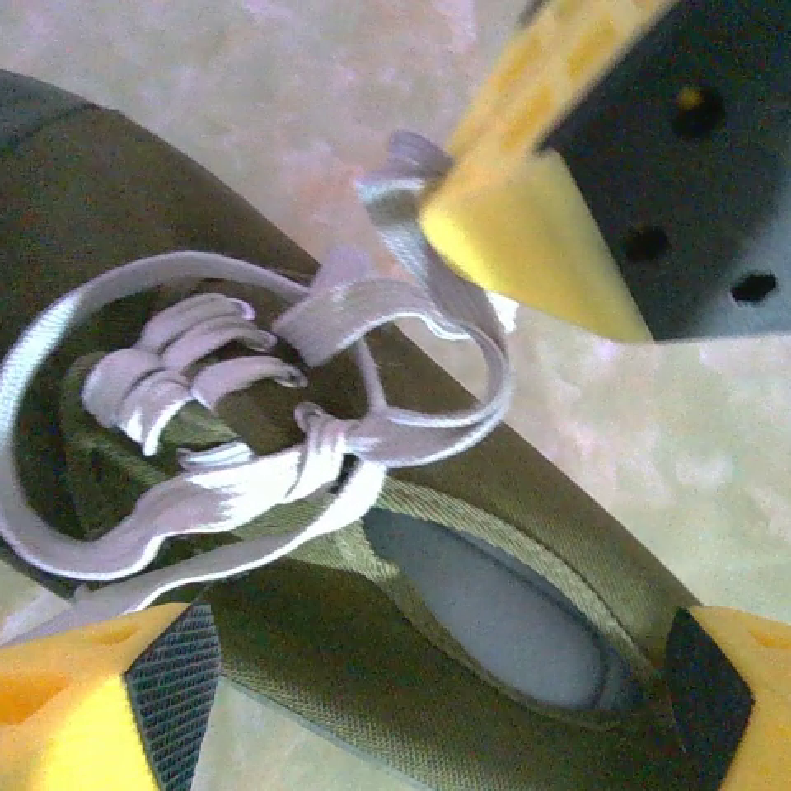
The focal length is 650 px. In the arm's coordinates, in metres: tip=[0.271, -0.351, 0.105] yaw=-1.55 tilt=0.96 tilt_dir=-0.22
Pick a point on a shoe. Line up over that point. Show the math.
Shoe: pixel (447, 608)
Where the gripper would land: (363, 621)
Error right in the image: about 0.021 m
Error up in the image: about 0.004 m
Image right, in the arm's axes = (cos(yaw), sin(yaw)) = (cos(-1.55), sin(-1.55)) = (0.021, -1.000)
Image up, in the arm's axes = (-sin(yaw), cos(yaw)) = (1.000, 0.021)
Move = error right * image right + error up * image up = 0.021 * (0.021, -1.000) + 0.004 * (1.000, 0.021) = (0.004, -0.021) m
Goal = tip + move = (0.271, -0.351) + (0.004, -0.021) = (0.275, -0.372) m
Distance to move = sqrt(0.004^2 + (-0.021)^2) = 0.021 m
Lined up before the move (within 0.02 m)? 0.021 >= 0.02, so no
